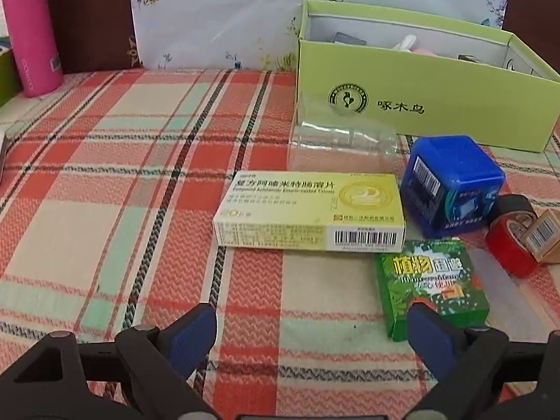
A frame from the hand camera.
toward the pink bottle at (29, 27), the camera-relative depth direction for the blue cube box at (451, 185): farther
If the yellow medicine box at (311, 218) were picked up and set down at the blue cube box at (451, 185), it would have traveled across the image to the right.
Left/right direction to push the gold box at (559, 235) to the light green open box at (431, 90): left.
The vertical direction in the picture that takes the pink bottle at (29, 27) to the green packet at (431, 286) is down.
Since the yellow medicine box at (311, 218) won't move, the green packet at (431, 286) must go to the left in the image to meet it.
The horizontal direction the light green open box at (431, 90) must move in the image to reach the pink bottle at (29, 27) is left.
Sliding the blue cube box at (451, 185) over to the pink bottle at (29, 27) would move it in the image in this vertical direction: up.
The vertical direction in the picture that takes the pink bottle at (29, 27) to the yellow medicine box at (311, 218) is down.
